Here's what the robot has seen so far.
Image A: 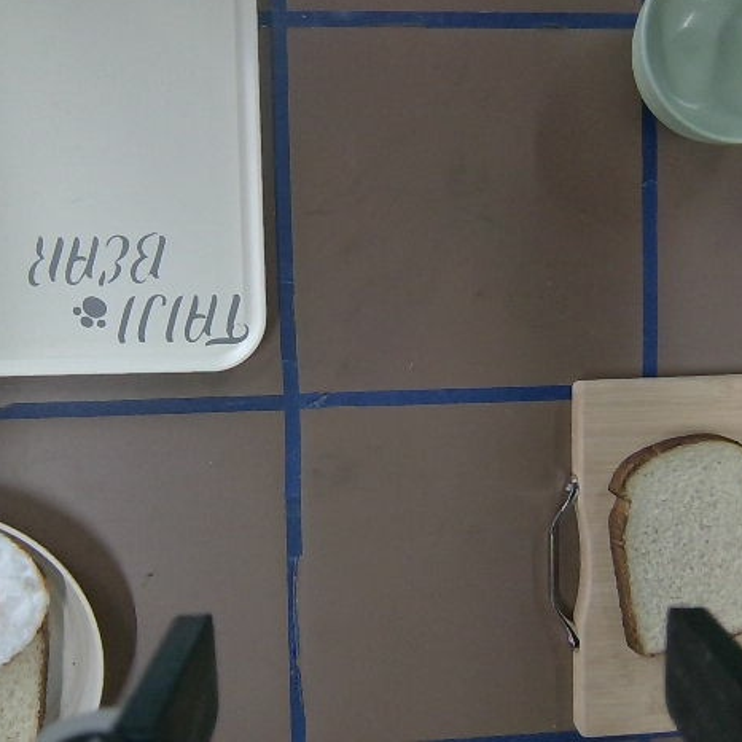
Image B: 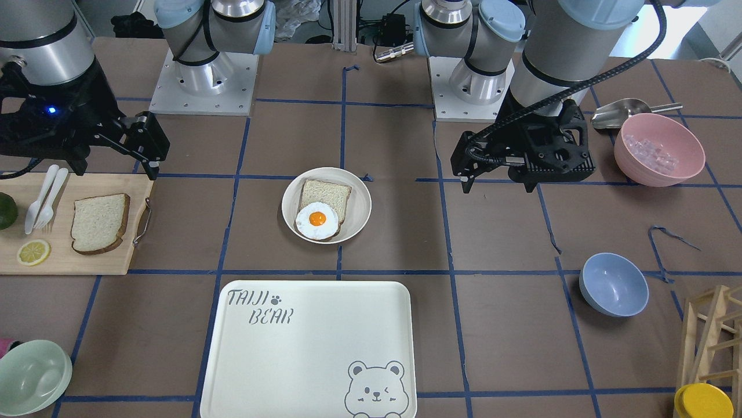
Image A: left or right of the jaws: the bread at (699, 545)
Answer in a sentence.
I'm going with right.
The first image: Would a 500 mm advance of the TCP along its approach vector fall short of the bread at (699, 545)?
Nope
